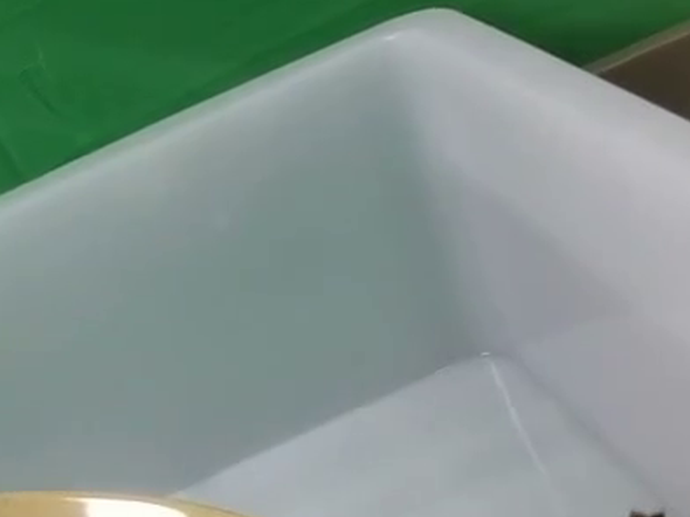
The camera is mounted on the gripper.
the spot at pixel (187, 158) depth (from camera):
64.4 cm
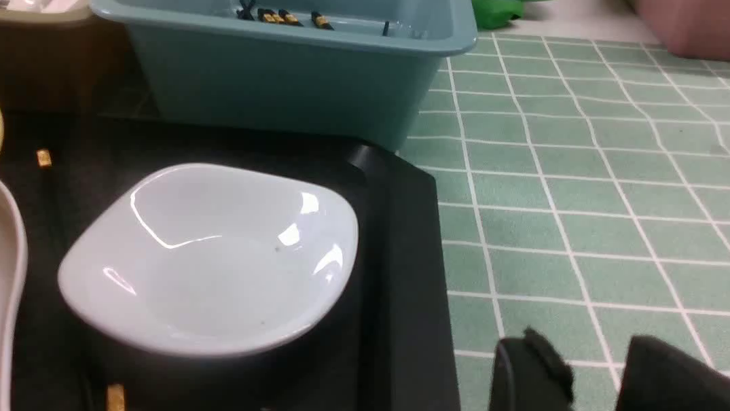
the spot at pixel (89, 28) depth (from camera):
37.4 cm
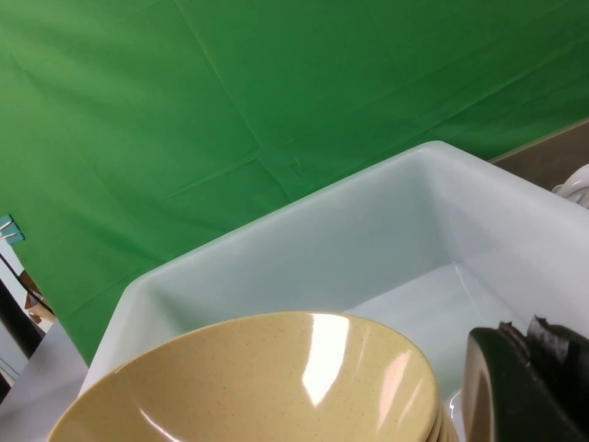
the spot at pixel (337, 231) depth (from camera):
65.8 cm
